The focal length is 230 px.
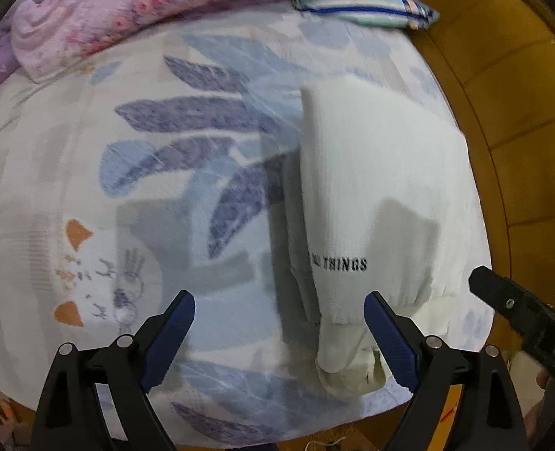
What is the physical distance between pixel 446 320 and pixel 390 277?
0.546 feet

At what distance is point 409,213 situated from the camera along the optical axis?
190 millimetres

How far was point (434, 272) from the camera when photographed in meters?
0.213

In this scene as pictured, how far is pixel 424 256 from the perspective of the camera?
20.4 centimetres

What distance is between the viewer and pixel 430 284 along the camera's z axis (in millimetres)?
215

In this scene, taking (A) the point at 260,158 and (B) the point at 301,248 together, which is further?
(A) the point at 260,158

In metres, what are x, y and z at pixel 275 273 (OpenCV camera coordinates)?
(-0.002, 0.058, 0.282)

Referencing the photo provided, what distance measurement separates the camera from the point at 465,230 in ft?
0.785

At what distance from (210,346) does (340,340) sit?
16.1 cm

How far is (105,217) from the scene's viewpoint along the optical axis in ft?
0.803

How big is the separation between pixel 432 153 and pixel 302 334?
0.266m

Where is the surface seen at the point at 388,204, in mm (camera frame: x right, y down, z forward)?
(95, -18, 183)

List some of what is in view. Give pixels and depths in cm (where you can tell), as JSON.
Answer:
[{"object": "pale blue pillow", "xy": [362, 8]}, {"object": "white knit sweater", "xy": [377, 198], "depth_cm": 18.1}, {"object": "bedsheet", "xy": [157, 198], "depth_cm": 26.5}, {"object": "purple floral blanket", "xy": [89, 24]}, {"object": "brown padded headboard", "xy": [525, 137]}]

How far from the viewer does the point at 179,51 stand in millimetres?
304

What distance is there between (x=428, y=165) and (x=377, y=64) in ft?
1.103

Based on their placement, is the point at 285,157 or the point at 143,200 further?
the point at 285,157

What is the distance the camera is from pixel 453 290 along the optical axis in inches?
9.38
